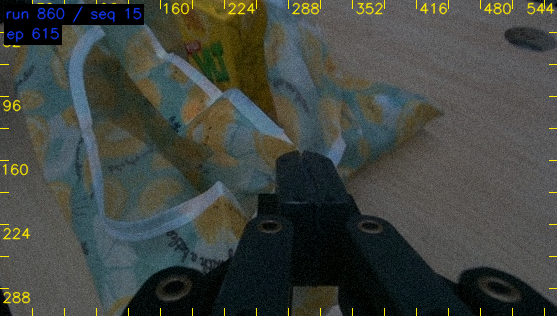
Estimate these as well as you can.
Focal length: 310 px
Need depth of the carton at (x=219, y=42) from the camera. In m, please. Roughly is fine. 0.21 metres
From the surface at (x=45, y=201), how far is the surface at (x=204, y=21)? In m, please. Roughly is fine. 0.19 metres
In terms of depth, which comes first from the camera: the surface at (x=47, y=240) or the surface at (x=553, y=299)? The surface at (x=553, y=299)
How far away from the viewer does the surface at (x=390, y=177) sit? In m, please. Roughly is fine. 0.24 metres
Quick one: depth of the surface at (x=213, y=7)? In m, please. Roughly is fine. 0.20 metres
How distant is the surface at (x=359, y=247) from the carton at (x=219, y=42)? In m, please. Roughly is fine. 0.19 metres
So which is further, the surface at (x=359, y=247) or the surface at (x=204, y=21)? The surface at (x=204, y=21)
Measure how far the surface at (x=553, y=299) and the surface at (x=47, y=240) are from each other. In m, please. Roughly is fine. 0.33 metres
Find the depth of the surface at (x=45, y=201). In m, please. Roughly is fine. 0.24 metres
